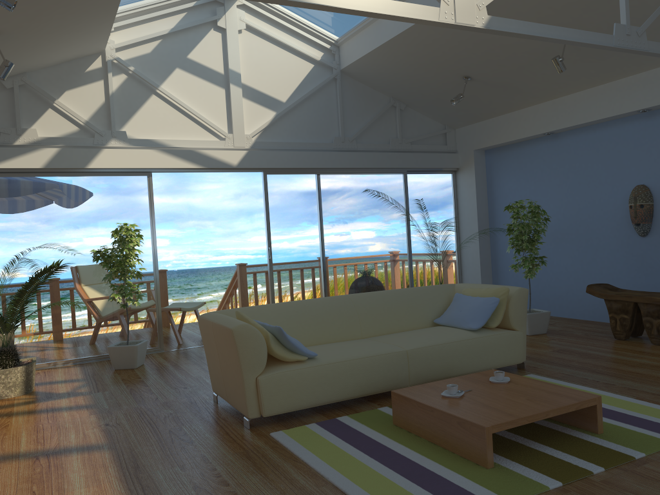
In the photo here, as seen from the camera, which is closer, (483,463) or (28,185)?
(483,463)

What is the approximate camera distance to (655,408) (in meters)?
3.35

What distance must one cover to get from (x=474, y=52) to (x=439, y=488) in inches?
190

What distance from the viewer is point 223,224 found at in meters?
13.2

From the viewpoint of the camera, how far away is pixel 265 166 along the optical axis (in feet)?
22.1

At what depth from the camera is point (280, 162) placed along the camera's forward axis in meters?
6.83

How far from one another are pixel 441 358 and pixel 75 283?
392 centimetres

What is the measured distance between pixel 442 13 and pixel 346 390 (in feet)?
7.62

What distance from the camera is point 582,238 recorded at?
655 cm

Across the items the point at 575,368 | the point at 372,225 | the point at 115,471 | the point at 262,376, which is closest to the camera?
the point at 115,471

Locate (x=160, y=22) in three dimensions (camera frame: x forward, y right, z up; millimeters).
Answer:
(6307, -1874, 2479)

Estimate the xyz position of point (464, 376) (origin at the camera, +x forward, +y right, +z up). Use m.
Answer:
(3.57, 0.84, -0.81)

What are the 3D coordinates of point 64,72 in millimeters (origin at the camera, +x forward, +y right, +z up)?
(5866, -2722, 1796)

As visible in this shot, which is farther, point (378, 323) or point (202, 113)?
point (202, 113)

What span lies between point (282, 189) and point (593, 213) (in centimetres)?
357

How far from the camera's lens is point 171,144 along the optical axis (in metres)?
6.29

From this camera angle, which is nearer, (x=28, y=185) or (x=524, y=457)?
(x=524, y=457)

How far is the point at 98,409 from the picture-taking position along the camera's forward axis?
412cm

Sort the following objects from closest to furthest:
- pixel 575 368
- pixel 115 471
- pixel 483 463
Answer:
1. pixel 483 463
2. pixel 115 471
3. pixel 575 368

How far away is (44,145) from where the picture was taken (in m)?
5.73

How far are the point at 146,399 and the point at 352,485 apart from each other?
227 cm

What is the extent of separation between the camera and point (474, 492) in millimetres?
2433

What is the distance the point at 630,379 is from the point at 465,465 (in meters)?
1.98
